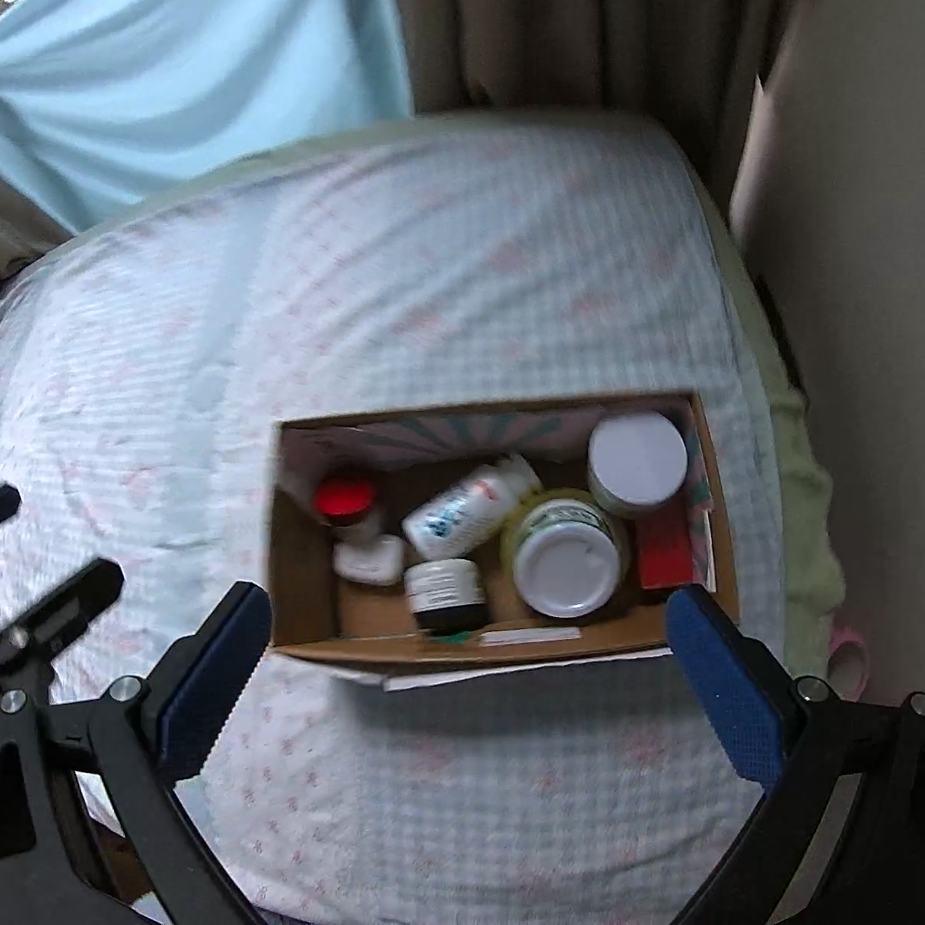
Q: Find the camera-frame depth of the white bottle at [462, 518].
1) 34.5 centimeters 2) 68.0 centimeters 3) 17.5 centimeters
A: 1
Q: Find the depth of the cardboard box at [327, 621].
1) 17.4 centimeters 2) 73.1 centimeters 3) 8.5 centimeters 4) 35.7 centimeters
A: 4
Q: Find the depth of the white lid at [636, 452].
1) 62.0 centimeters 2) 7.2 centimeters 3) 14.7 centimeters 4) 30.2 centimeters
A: 4
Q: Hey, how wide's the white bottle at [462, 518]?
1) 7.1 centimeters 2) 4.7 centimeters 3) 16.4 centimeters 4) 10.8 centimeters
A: 2
